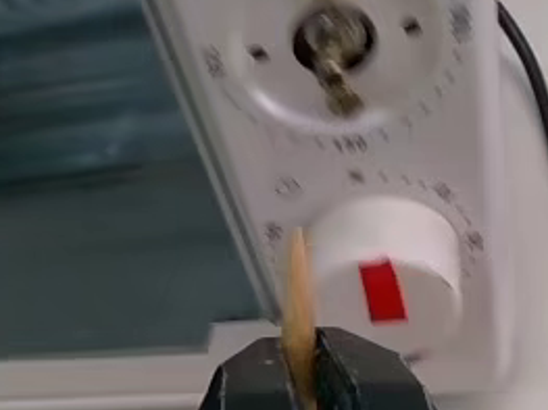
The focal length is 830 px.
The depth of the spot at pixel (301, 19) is 0.164 meters.
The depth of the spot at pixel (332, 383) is 0.083 meters.
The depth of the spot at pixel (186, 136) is 0.205 meters.
